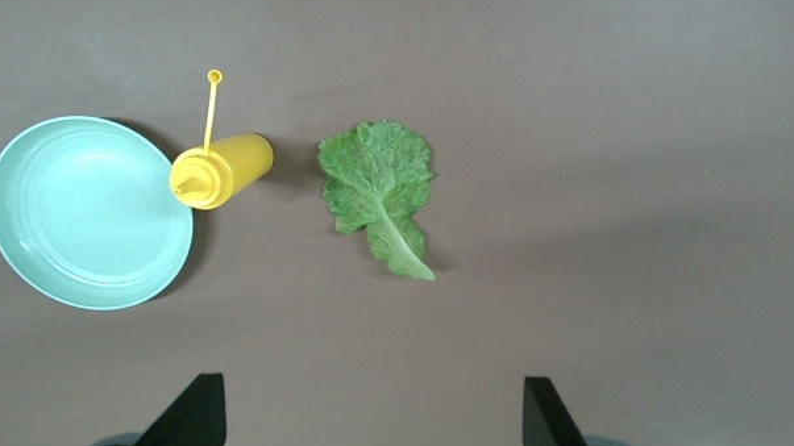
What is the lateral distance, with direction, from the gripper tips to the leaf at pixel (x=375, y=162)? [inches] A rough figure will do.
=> left by 1 in
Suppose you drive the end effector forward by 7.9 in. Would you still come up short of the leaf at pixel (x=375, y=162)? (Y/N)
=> Y
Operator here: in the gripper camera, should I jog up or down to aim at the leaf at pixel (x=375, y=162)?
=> up
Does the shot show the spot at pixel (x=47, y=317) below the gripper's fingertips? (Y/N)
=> N
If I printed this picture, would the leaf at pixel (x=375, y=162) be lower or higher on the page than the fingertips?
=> higher
